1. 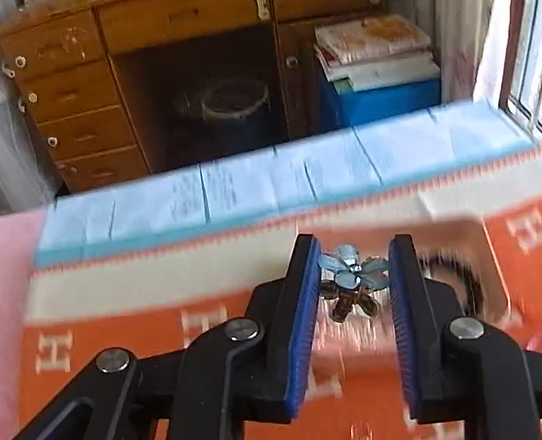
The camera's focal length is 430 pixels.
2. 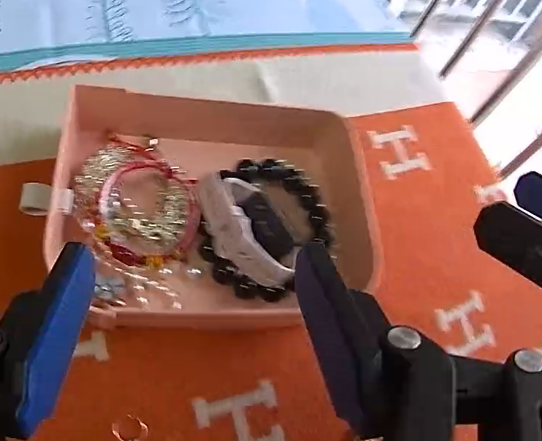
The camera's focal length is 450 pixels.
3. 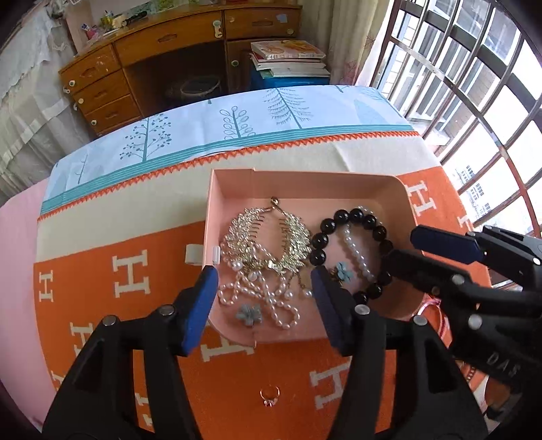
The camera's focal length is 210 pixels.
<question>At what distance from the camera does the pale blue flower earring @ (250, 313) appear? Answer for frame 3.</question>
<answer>Around 15.4cm.</answer>
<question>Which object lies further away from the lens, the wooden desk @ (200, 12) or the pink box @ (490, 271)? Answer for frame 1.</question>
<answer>The wooden desk is further away.</answer>
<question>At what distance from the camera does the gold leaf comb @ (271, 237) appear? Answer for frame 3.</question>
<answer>The gold leaf comb @ (271, 237) sits about 18.7cm away.</answer>
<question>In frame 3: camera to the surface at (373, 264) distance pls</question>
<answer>I'd estimate 17.4cm.</answer>
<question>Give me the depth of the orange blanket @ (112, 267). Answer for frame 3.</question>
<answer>Close to 16.9cm.</answer>
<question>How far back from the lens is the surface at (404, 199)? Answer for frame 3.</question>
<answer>Roughly 16.3cm.</answer>
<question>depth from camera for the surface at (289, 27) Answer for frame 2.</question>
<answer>About 37.5cm from the camera.</answer>
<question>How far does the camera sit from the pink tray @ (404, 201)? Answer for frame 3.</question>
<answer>Around 16.3cm.</answer>
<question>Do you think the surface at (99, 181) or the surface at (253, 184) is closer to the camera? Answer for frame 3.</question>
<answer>The surface at (253, 184) is the nearer one.</answer>
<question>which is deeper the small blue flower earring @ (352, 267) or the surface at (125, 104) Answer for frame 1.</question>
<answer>I think the surface at (125, 104).</answer>
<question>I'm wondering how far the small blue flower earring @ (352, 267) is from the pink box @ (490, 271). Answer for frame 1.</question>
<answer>It comes to 28.4cm.</answer>
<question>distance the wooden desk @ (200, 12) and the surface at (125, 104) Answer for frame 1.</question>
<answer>About 37.6cm apart.</answer>
